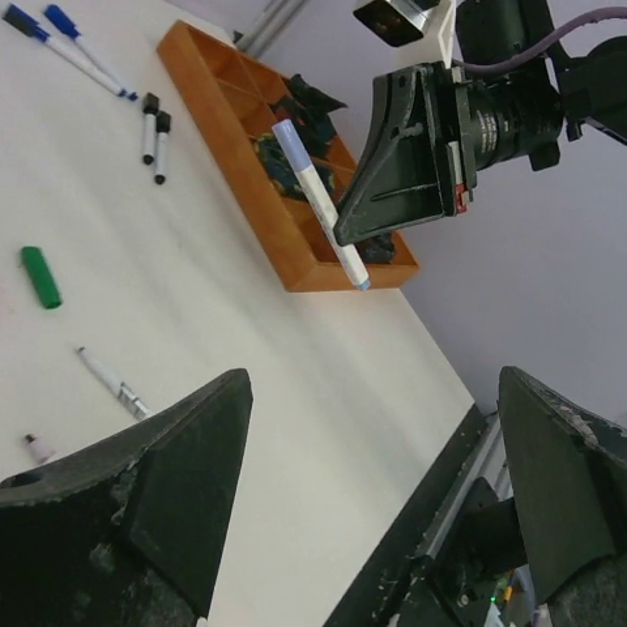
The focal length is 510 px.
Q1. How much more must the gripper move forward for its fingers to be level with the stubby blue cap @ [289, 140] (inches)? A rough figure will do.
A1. Approximately 8 in.

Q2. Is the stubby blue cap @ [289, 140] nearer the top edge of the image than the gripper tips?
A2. Yes.

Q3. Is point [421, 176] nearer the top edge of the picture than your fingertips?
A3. Yes.

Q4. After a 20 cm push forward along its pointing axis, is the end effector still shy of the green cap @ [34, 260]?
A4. No

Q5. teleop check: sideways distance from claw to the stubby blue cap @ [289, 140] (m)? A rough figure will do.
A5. 0.05 m to the left, more or less.

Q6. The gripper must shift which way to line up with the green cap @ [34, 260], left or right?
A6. For the green cap @ [34, 260], it's left.

